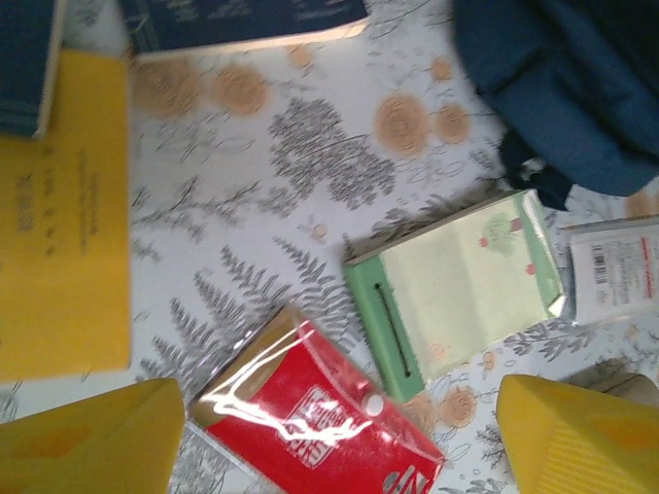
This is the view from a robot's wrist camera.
Is the spot at pixel column 480, row 228 nearer the camera than the flat red plastic packet near column 309, row 422, or is it the reverse? flat red plastic packet near column 309, row 422
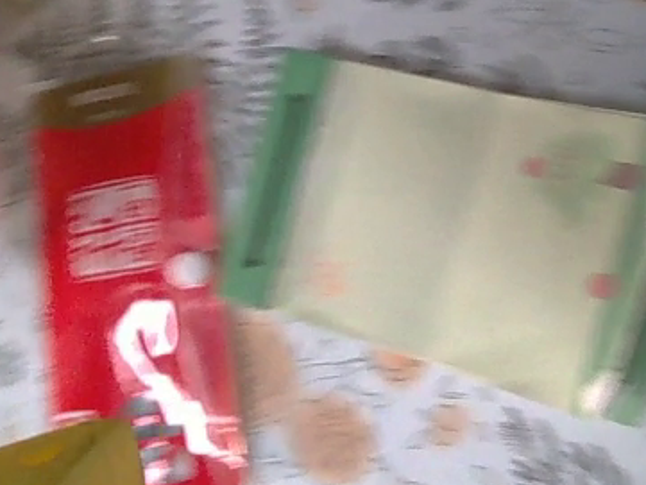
Is the spot at pixel column 238, row 11 nearer the camera than the spot at pixel column 645, row 326, or is it the reverse? spot at pixel column 645, row 326
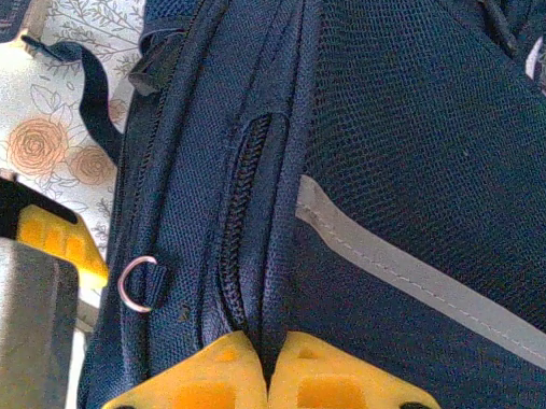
Is the spot at pixel column 250, row 28 nearer the camera than the spot at pixel column 405, row 28, or is it the reverse? spot at pixel column 250, row 28
